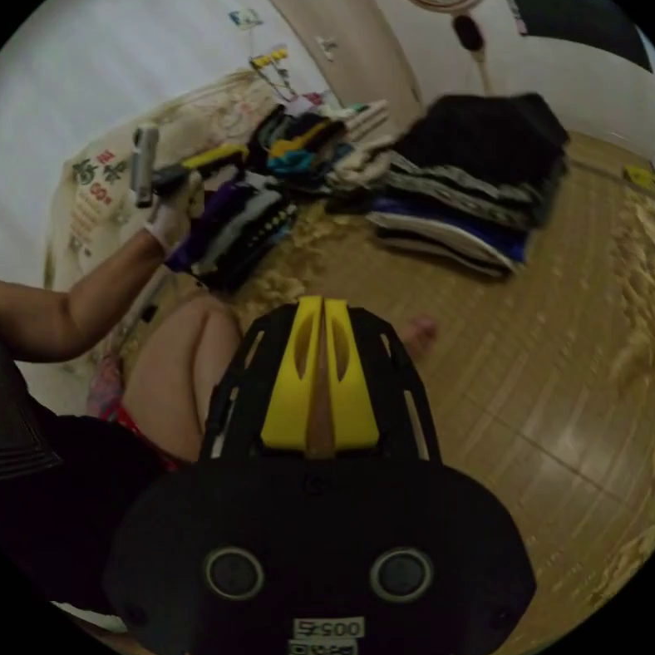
The range from the camera to pixel (327, 97) is 120 cm.
Taking depth into account, pixel (374, 490) and pixel (313, 99) are 193 cm apart.
From the camera's viewpoint, the closer of pixel (344, 486) and pixel (132, 228) is pixel (344, 486).
In camera coordinates, pixel (327, 512) has a depth of 4 cm.
From the viewpoint of this photo, pixel (374, 490) is 5 cm away.
From the camera's viewpoint, the farther of pixel (313, 99) and pixel (307, 467) is pixel (313, 99).
